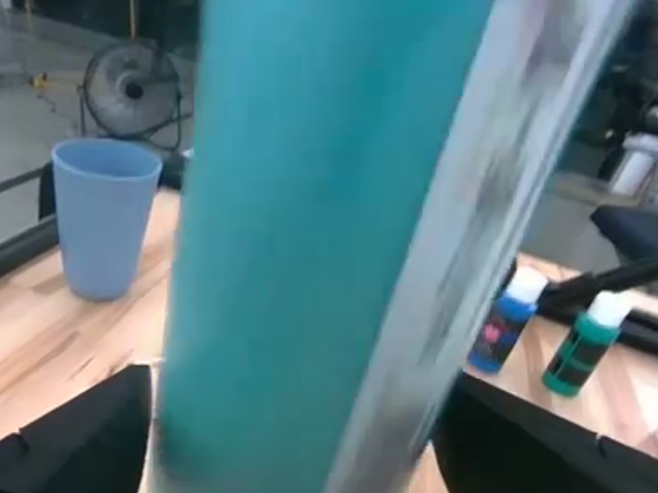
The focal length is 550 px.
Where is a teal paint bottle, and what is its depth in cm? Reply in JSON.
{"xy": [596, 325], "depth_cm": 46.7}
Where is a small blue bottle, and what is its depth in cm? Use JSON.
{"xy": [514, 307], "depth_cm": 47.6}
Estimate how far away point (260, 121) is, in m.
0.065
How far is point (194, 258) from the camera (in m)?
0.078
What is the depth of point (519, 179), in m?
0.066
